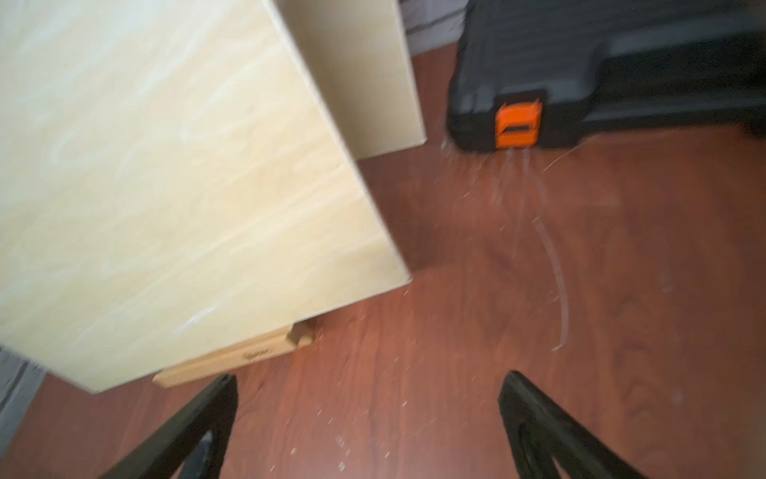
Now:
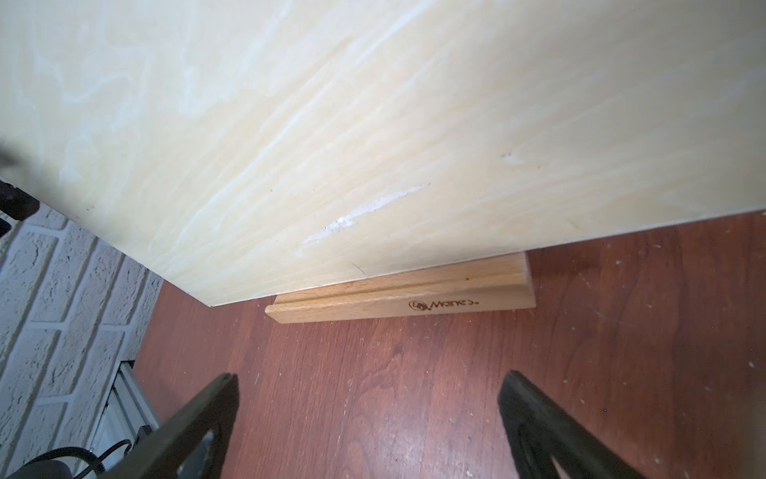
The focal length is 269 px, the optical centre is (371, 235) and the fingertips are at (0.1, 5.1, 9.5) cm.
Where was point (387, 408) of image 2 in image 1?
[252, 425]
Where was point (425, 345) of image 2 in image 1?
[277, 378]
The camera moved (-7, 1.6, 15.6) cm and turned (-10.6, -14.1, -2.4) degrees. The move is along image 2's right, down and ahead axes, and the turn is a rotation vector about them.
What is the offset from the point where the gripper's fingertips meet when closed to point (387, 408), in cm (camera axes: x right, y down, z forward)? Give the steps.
Match in image 1: (252, 425)
Lens distortion: small
Corrected for the turn = (252, 425) rotated by (10.6, 14.1, 2.4) degrees = (327, 345)
Parallax in y = 345 − 408 = -63 px
Pixels from centre = 345 − 235 = 110 px
Depth = (focal length × move down − pixels from centre × move ahead) ÷ parallax = (269 × 1.6 − 110 × 15.6) ÷ (-63) = (430.4 − 1716) ÷ (-63) = -1285.6 ÷ (-63) = 20.4 cm
Right of the camera ≈ 1.3 cm
Down from the camera ≈ 12.2 cm
Offset = (right, down, depth) − fingertips = (1.3, 12.2, 20.4) − (0.1, 5.1, 9.5) = (1.2, 7.1, 10.9) cm
If I closed now, would that point be between the fingertips? no
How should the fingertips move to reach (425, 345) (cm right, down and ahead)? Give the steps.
Match in image 1: (277, 378)
Lens distortion: small
Corrected for the turn = (277, 378) rotated by (10.6, 14.1, 2.4) degrees = (347, 311)
Parallax in x = 347 − 425 = -78 px
Pixels from centre = 347 − 371 = -24 px
Depth = (focal length × move right − pixels from centre × move ahead) ÷ parallax = (269 × (-7) − (-24) × 15.6) ÷ (-78) = (-1883 − (-374.4)) ÷ (-78) = -1508.6 ÷ (-78) = 19.3 cm
Right of the camera ≈ 3.9 cm
Down from the camera ≈ 7.4 cm
Offset = (right, down, depth) − fingertips = (3.9, 7.4, 19.3) − (0.1, 5.1, 9.5) = (3.8, 2.3, 9.8) cm
If I closed now, would that point be between the fingertips? no
